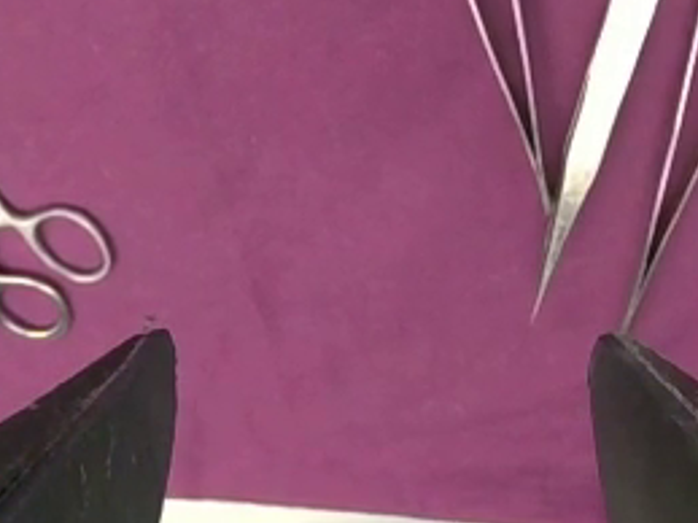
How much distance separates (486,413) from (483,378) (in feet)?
0.056

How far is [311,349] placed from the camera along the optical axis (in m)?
0.340

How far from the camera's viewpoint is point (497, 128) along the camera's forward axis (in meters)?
0.272

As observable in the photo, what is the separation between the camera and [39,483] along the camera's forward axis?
94 millimetres

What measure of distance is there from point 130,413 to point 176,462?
277 millimetres

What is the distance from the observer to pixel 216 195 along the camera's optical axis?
0.305 m

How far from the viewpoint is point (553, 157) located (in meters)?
0.274

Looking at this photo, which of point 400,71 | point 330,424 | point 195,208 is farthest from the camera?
point 330,424

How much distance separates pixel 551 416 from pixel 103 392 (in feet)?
0.803

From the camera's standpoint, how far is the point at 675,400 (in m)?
0.112

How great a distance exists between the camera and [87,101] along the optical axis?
291 millimetres

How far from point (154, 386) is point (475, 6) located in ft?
0.469

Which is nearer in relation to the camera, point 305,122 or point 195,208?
point 305,122

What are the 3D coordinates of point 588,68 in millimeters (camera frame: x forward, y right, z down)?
(255, 58, -47)

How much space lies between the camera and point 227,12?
0.865 ft

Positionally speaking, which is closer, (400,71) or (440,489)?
(400,71)

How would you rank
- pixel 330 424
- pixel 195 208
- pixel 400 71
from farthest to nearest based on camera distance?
pixel 330 424 > pixel 195 208 > pixel 400 71

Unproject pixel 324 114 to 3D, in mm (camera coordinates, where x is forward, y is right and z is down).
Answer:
(279, -6, -39)

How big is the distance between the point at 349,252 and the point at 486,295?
0.042 meters

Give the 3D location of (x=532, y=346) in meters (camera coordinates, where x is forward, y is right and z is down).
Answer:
(0.322, 0.056, 0.026)

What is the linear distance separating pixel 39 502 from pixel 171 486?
0.319m

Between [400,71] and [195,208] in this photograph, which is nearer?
[400,71]

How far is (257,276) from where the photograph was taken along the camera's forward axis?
0.324m
